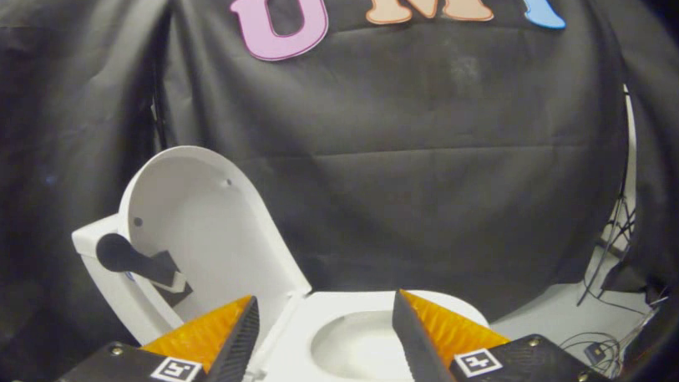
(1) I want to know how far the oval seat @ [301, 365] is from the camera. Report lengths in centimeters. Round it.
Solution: approximately 37 cm
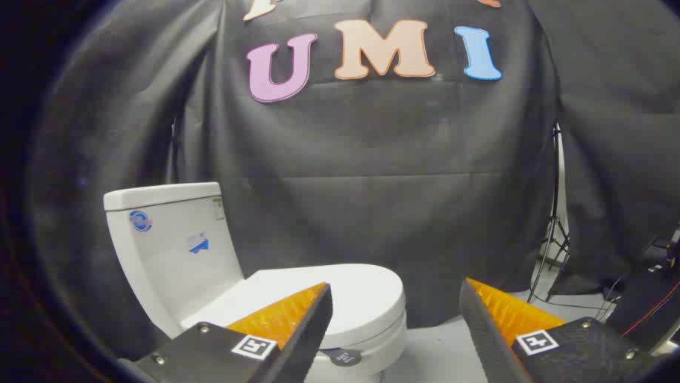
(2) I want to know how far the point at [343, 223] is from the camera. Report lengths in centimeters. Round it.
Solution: approximately 83 cm
